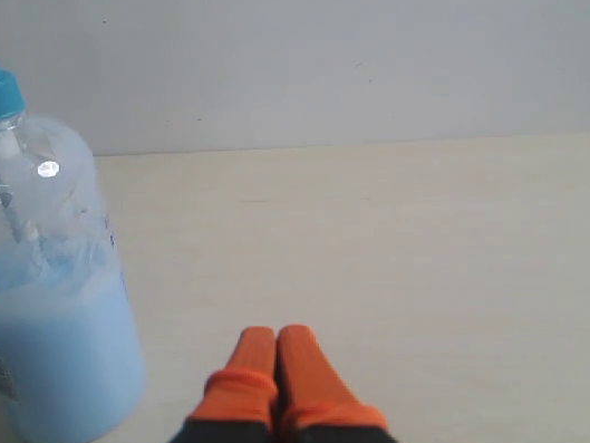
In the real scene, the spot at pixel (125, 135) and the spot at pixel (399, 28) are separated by 354 mm, point to point.
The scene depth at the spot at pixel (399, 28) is 617 mm.
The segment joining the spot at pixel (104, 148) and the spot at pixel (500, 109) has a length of 493 mm.
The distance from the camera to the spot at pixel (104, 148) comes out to 698 mm.
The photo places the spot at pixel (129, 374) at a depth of 347 mm.
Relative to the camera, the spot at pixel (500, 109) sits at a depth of 674 mm.
